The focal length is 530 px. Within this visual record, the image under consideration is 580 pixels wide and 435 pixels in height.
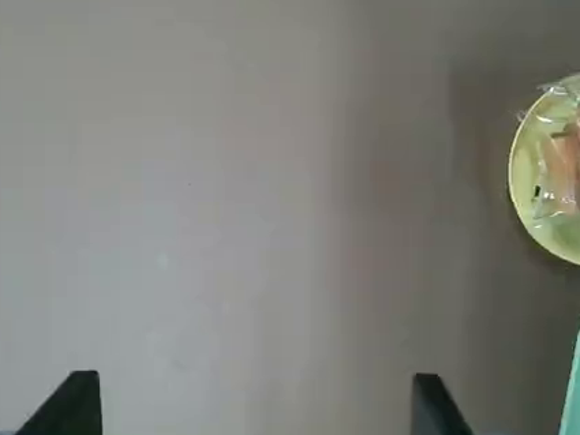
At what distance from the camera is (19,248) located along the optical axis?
20.53 inches

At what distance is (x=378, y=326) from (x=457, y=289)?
0.085 m

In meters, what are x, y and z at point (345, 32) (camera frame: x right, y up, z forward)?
(0.053, 0.177, 0.501)

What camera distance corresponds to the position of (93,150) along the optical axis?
0.513 m

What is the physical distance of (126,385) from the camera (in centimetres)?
53.2

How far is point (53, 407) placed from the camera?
11.9 cm

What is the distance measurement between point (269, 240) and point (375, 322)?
13.2cm

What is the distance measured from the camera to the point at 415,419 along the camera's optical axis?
0.135 meters

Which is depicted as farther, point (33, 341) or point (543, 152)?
point (33, 341)

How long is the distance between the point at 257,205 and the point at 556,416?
365 millimetres

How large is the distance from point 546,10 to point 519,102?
0.091m

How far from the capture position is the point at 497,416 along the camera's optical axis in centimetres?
53.0

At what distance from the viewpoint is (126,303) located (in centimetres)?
52.5

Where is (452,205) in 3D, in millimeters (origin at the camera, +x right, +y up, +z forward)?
(157, 12, 514)

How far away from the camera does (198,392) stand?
53.2 centimetres

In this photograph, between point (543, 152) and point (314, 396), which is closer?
point (543, 152)

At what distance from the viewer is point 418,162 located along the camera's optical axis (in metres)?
0.511

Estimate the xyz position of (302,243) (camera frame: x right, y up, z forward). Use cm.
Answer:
(1.2, -2.5, 51.8)

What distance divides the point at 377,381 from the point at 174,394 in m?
0.204

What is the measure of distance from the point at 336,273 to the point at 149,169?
8.20 inches
